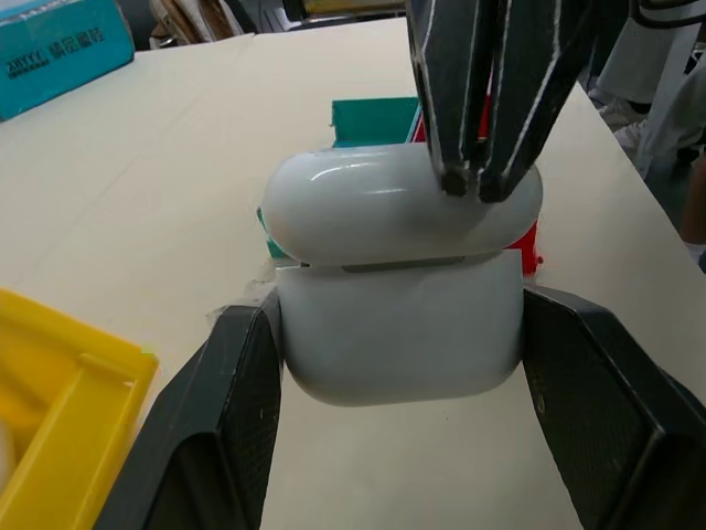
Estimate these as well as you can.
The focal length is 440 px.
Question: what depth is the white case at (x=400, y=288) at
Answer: 3.3 inches

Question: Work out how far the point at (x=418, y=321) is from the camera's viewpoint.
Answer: 3.3 inches

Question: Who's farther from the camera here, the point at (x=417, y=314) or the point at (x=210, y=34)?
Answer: the point at (x=210, y=34)

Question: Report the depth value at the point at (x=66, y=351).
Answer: 6.7 inches

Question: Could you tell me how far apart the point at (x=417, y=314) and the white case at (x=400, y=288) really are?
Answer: 0.2 inches

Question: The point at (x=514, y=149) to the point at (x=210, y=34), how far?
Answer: 45.7 inches

